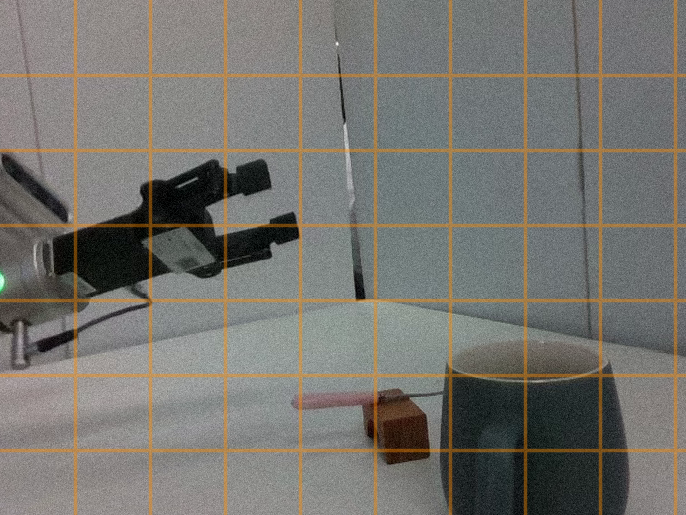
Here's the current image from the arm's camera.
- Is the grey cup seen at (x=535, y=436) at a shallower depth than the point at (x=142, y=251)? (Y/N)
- Y
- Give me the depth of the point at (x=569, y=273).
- I'd say 72 centimeters.
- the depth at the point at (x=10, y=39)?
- It's roughly 79 centimeters from the lens.
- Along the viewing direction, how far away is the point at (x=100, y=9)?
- That's 84 centimeters.
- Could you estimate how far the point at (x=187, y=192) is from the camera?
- It's 47 centimeters away.
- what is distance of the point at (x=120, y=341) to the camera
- It's roughly 88 centimeters from the lens.
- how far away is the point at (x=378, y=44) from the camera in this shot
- About 94 centimeters from the camera.
